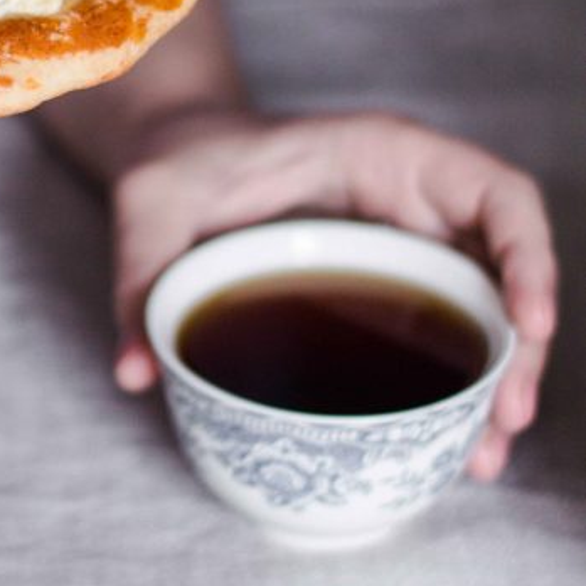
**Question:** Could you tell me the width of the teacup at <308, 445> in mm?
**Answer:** 89 millimeters

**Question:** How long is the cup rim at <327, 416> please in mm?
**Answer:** 93 millimeters

